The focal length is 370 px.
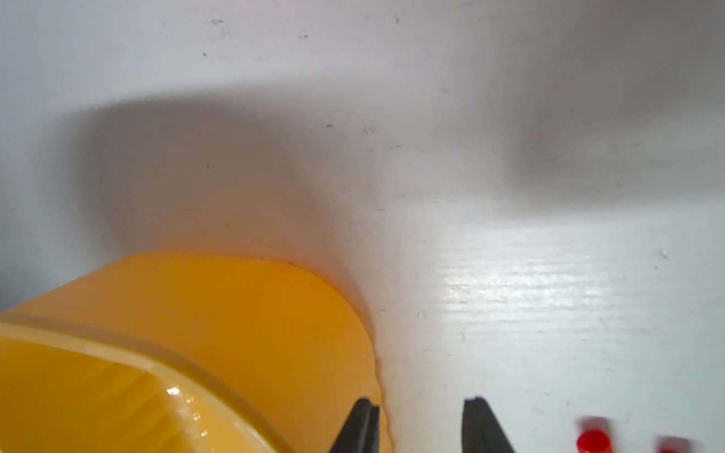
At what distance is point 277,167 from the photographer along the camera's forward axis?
0.146 metres

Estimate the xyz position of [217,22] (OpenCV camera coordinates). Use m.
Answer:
(-0.049, -0.065, 0.132)

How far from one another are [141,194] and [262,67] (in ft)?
0.307

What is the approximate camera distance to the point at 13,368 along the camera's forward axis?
0.181 m

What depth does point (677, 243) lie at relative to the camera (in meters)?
0.097

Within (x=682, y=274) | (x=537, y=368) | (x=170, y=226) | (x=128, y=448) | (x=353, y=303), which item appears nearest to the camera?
(x=682, y=274)

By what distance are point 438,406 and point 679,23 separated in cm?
15.3

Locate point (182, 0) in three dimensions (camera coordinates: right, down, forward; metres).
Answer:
(-0.061, -0.073, 0.134)

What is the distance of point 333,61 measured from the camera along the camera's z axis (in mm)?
119

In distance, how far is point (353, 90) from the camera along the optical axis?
12.0 centimetres

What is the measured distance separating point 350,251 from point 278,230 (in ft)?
0.106

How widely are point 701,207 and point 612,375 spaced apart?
0.207ft

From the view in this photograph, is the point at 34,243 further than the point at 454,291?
Yes

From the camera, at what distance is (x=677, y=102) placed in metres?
0.084

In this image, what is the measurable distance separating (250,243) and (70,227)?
11.9 cm

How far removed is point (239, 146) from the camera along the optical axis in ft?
0.492

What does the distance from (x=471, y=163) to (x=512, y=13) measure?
41 mm

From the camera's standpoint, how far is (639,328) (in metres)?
0.112

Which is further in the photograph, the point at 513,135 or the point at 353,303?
the point at 353,303

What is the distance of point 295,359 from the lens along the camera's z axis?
0.126m

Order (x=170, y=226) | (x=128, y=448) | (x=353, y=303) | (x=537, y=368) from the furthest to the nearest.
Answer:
1. (x=128, y=448)
2. (x=170, y=226)
3. (x=353, y=303)
4. (x=537, y=368)

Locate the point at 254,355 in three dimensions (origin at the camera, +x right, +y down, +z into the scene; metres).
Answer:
(-0.031, 0.036, 0.120)

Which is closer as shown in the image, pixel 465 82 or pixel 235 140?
pixel 465 82
